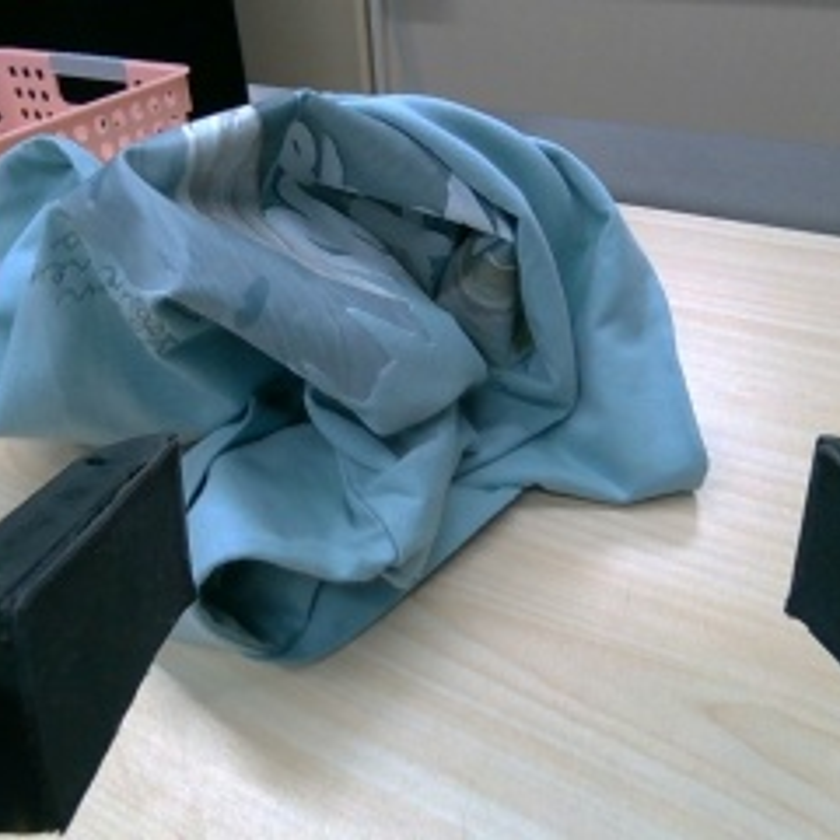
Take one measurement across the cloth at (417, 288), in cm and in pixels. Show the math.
True size ≈ 21.0 cm
Endpoints: (80, 442), (615, 199)
Apparent size = √((615 - 80)² + (442 - 199)²) = 588 px
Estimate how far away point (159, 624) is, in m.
0.089
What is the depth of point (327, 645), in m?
0.239
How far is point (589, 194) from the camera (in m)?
0.275
